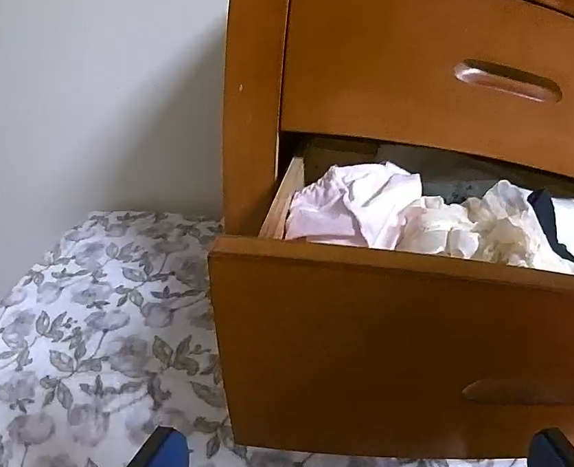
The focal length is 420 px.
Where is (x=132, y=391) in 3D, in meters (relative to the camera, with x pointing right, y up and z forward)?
(-0.190, -0.177, 0.456)

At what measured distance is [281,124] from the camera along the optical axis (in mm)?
342

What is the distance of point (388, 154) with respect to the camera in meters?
0.401

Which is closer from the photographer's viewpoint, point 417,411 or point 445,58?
point 417,411

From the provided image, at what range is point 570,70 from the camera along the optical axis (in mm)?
291

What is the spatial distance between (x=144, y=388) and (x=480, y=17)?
0.512 m

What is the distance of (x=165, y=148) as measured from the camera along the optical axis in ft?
2.571

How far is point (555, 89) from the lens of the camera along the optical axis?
0.305 m

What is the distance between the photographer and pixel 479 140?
34.1cm

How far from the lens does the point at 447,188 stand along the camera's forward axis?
357mm

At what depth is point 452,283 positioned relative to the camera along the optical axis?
0.594 ft

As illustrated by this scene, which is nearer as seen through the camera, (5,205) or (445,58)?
(445,58)

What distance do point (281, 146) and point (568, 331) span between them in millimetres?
273

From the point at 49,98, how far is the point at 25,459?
68.0cm

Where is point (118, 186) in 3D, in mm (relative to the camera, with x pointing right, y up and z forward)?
(-354, 109, 837)

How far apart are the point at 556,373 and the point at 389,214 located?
0.524 feet

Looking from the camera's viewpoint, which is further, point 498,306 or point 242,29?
point 242,29

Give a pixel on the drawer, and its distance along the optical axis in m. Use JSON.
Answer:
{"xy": [426, 349], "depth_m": 0.202}
